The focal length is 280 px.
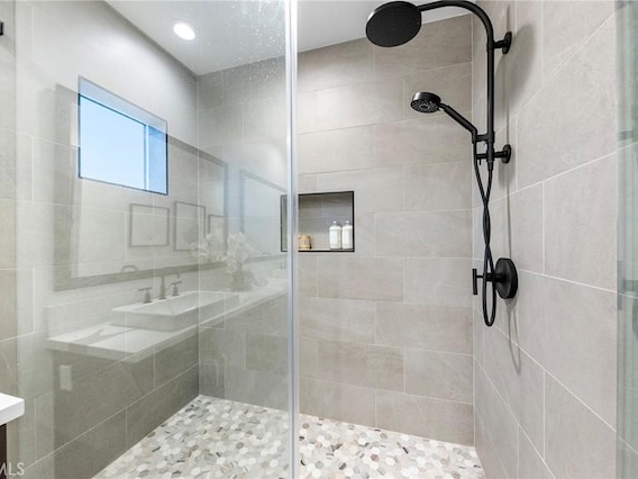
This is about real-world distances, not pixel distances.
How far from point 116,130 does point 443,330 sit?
1.75 meters

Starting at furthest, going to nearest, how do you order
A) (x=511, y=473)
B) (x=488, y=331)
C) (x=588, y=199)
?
(x=488, y=331)
(x=511, y=473)
(x=588, y=199)

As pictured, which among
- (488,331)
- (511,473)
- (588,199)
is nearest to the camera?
(588,199)

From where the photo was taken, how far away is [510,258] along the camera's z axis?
0.97 m

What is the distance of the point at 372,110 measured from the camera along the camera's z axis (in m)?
1.59

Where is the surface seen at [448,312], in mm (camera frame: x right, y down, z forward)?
(692, 386, 1477)

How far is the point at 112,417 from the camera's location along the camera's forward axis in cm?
108

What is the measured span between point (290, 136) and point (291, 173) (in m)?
0.14

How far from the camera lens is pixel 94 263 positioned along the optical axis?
1.05 meters

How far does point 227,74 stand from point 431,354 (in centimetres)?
164

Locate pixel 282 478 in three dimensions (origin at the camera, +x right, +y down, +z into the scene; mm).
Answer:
(-135, 882, 1030)

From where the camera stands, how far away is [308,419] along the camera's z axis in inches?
66.3

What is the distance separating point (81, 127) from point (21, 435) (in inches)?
41.4

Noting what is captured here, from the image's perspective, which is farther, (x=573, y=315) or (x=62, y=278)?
(x=62, y=278)

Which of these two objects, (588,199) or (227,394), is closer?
(588,199)

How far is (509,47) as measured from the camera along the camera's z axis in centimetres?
95

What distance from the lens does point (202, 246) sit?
112cm

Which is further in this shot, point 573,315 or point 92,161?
point 92,161

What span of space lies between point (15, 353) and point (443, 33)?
2270 mm

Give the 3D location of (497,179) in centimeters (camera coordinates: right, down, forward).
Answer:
(71, -24, 110)

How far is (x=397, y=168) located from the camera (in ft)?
5.08

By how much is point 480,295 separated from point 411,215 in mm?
521

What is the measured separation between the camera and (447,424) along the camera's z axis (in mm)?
1476
